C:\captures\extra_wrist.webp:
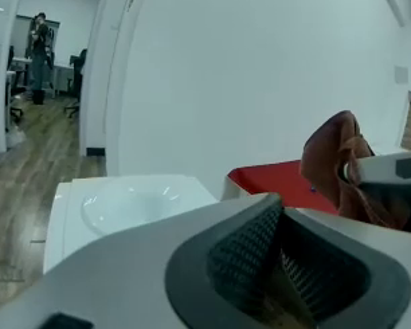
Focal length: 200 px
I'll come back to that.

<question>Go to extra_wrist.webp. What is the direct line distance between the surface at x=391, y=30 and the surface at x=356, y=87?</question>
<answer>approx. 91.2 centimeters</answer>
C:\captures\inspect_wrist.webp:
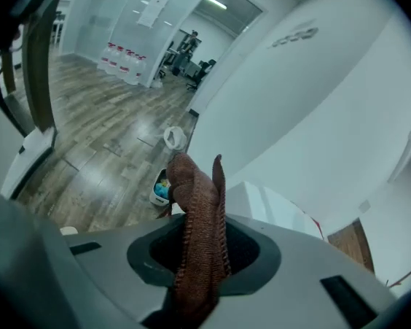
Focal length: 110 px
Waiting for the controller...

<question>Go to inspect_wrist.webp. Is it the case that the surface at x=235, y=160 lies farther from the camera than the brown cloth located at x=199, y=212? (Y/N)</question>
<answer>Y</answer>
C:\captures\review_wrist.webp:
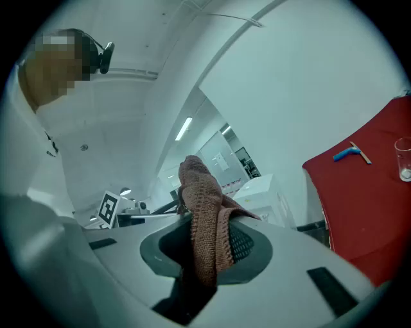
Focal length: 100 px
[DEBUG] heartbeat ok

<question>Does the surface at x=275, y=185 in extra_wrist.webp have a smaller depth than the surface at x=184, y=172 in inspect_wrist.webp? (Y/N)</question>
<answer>N</answer>
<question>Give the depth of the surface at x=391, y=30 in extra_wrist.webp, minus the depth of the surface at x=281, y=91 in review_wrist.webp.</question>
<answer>45.3 centimeters</answer>
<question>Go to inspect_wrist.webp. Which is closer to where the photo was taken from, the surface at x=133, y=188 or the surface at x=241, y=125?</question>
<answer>the surface at x=241, y=125</answer>
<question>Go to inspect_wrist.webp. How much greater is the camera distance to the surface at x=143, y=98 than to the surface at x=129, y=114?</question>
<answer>approx. 33.6 centimeters</answer>
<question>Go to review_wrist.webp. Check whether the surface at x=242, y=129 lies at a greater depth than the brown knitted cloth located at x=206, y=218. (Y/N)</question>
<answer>Y</answer>
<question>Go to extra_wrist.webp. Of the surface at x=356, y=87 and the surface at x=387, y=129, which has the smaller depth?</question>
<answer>the surface at x=356, y=87</answer>
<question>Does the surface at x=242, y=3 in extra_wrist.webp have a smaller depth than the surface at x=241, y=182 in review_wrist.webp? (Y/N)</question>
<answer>Y</answer>
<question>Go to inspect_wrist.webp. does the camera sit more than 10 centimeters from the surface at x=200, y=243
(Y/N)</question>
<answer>N</answer>
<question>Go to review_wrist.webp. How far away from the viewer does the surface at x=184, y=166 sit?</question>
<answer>approx. 11.3 centimeters</answer>
